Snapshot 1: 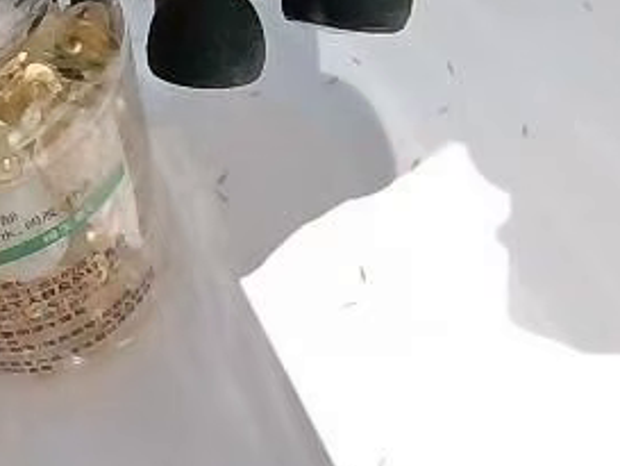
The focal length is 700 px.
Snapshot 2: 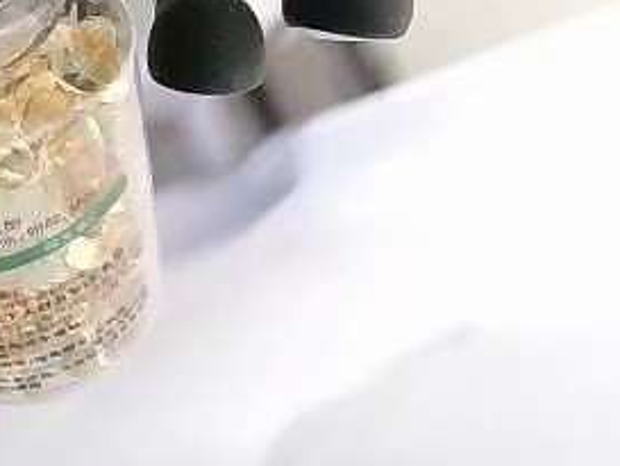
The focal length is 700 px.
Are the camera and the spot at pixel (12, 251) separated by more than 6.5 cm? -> Yes.
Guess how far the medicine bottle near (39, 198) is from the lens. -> 9.9 cm.
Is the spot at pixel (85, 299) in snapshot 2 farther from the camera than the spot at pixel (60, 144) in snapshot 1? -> Yes.
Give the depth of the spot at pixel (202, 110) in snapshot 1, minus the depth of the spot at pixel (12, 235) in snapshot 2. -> 6.6 cm.
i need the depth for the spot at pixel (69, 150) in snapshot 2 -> 9.8 cm.
